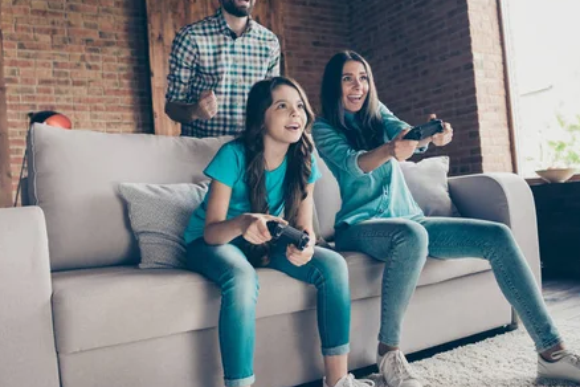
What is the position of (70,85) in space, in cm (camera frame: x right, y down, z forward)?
(-179, -88, 451)

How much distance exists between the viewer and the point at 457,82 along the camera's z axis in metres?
4.41

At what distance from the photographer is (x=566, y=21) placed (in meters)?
4.13

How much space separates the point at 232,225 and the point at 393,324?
614 mm

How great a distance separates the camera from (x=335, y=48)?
5.64m

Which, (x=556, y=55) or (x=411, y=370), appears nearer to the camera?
(x=411, y=370)

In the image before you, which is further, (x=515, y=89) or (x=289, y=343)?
(x=515, y=89)

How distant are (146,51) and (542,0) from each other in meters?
3.27

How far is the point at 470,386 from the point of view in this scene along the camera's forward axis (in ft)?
5.24

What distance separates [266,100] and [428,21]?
3.48 metres

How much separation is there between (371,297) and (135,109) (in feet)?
11.5

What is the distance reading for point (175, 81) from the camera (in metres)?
2.46

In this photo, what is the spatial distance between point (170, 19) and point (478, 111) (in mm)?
2671

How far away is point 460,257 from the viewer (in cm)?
186

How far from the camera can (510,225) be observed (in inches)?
84.9

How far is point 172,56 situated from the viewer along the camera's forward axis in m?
2.46

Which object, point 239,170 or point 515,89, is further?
point 515,89

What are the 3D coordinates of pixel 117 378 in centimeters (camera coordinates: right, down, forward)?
(-44, 47, 140)

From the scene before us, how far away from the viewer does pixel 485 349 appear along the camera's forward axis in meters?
1.94

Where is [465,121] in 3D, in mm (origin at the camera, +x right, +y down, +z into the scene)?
(1399, -574, 4348)

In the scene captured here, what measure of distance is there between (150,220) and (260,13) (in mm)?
3736
